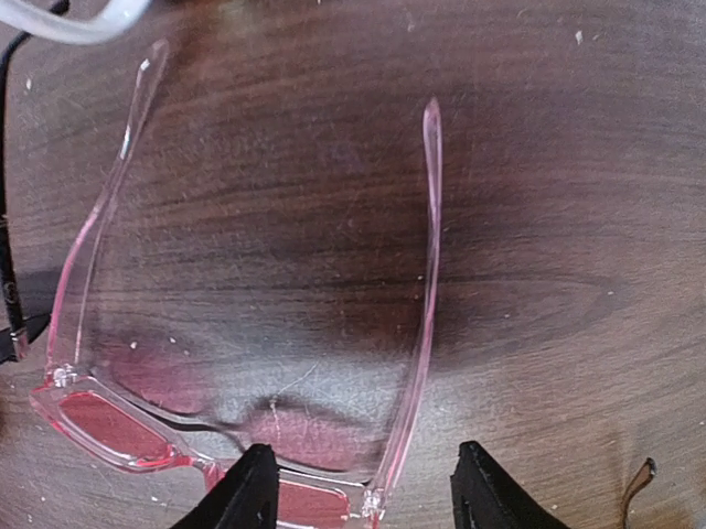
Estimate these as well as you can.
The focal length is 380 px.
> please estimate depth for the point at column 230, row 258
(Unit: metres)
Around 0.134 m
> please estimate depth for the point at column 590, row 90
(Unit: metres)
Around 0.120 m
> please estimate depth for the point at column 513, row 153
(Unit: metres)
Around 0.125 m
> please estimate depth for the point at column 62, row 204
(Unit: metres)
Around 0.135 m
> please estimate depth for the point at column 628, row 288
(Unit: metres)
Around 0.128 m
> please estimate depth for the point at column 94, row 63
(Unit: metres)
Around 0.127 m
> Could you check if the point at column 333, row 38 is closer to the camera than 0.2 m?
Yes
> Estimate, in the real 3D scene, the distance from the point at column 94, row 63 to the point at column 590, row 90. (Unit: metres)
Around 0.218 m
